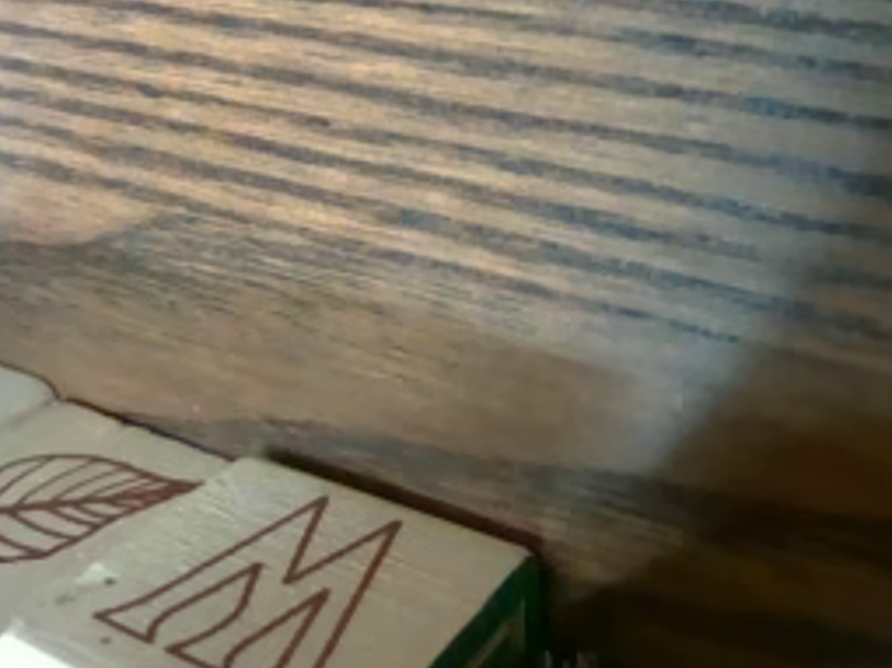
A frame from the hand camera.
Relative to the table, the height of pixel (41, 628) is three centimetres.
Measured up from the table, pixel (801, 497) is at zero centimetres.
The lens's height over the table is seven centimetres.
